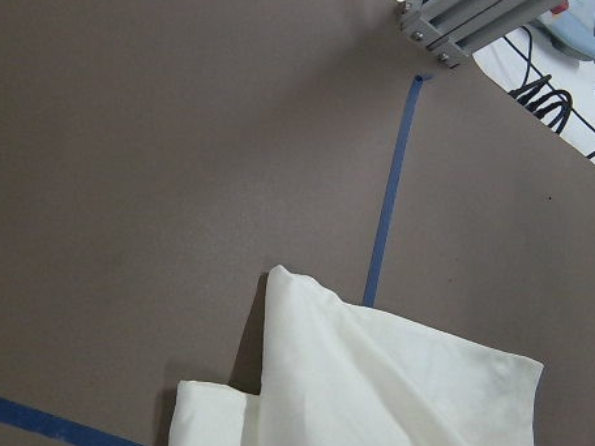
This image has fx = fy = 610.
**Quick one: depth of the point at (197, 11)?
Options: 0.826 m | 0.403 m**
0.403 m

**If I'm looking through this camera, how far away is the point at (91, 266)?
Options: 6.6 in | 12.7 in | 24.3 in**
12.7 in

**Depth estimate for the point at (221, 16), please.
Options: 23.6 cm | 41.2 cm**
41.2 cm

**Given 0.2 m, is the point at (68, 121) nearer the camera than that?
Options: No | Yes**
No

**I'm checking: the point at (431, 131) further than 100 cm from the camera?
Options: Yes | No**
No

